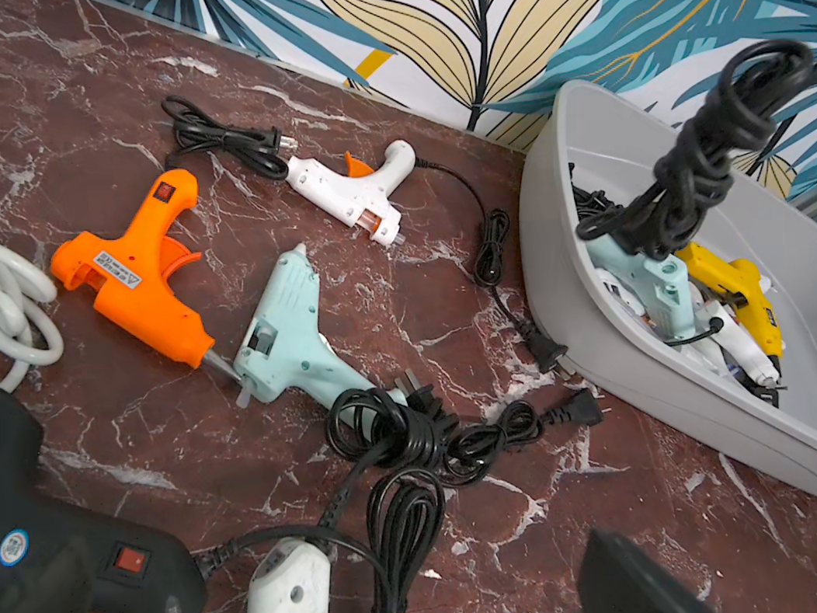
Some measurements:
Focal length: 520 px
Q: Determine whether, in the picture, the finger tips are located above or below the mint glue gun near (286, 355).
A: Below.
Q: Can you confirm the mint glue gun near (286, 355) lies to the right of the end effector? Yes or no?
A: No.
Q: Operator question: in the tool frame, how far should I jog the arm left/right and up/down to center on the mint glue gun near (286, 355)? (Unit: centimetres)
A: 3.0 cm left, then 10.7 cm down.
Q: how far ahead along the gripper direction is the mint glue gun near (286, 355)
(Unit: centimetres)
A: 20.2 cm.
